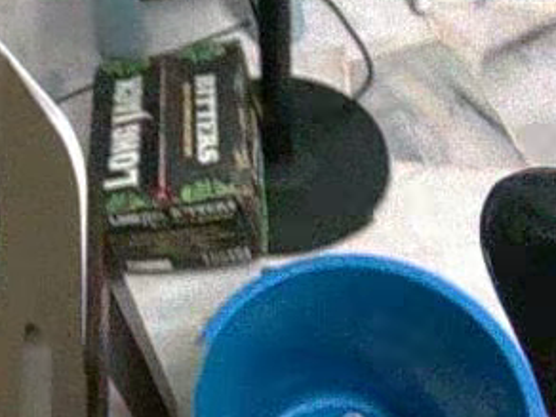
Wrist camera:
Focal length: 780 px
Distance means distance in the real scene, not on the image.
If I drew a straight line from point <347, 98> to point <377, 39>, how long would it be? Don't use digits.

six inches

So how far is point <497, 398> from point <237, 193>? Don't use digits.

thirteen inches

What depth does the camera see point <353, 271> at? Don't use digits.

twenty-seven inches

Give me the range from the camera to point <347, 98>. Don't use digits.

forty-two inches

How far is point <181, 393> from where the picture was taken? Don't use digits.

thirty-four inches

farther from camera: point <497, 398> than point <377, 39>? Answer yes or no.

no

